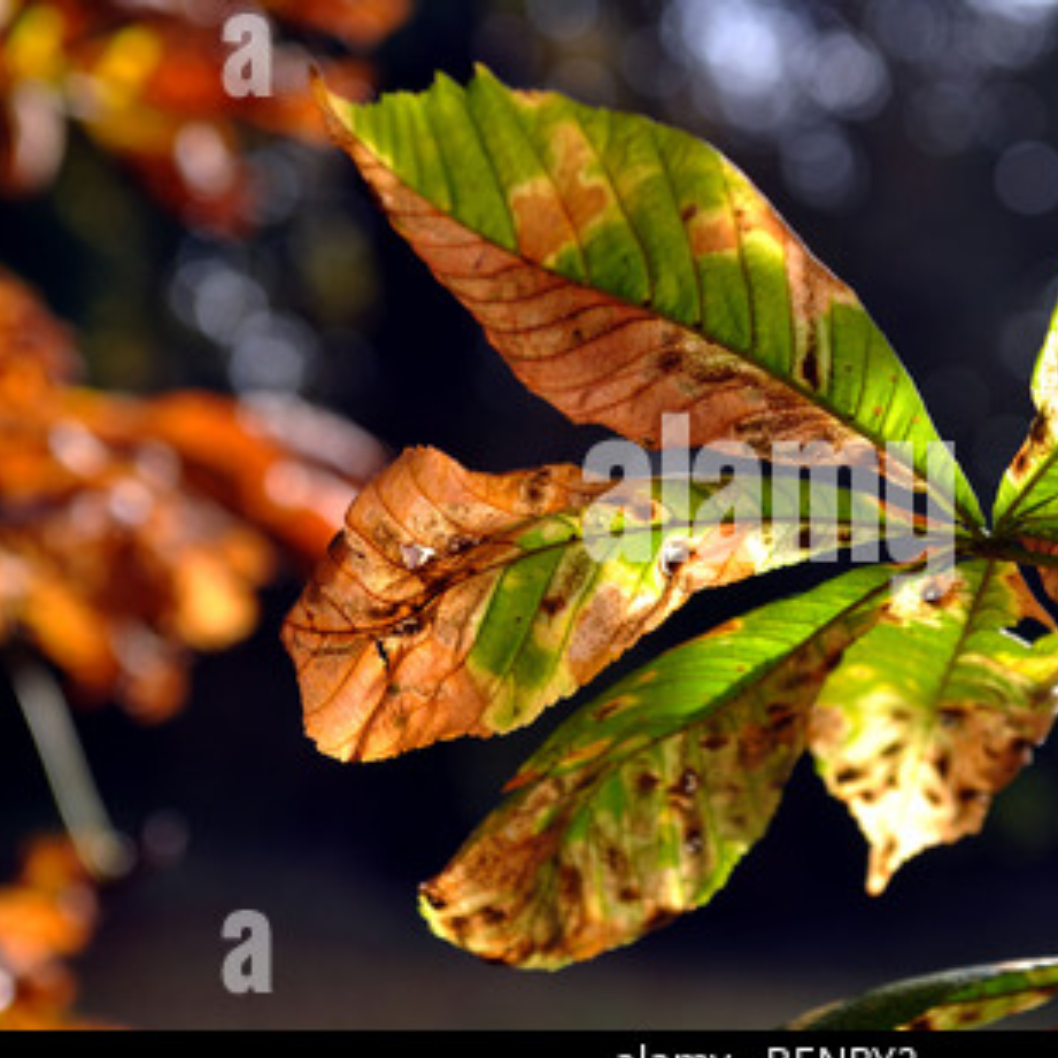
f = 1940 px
### distance from camera to the green leaflet located at 635,277?
Approx. 13.1 inches.

### Depth to the spot at pixel 866,404, please.
Approx. 13.7 inches.

### What's the camera's distance to the spot at pixel 342,680?
Approx. 13.6 inches.

### Please report the distance between the lens and the spot at pixel 684,156.
Approx. 12.8 inches.

### Could you estimate how far the spot at pixel 518,311 is from the camera?
Approx. 13.1 inches.

